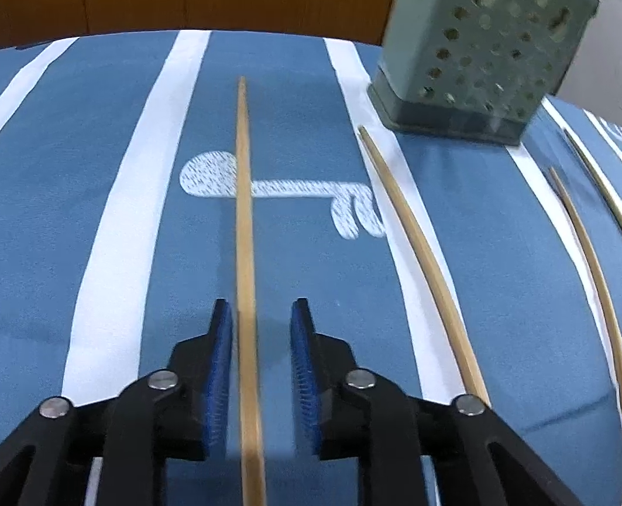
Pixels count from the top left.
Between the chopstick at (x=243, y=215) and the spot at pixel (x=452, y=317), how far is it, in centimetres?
approximately 10 centimeters
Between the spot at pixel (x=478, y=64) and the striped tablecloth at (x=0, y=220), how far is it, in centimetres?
approximately 28 centimeters
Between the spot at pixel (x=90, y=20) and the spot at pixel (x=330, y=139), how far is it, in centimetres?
approximately 130 centimeters
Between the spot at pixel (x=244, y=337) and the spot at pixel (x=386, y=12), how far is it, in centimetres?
approximately 142 centimeters
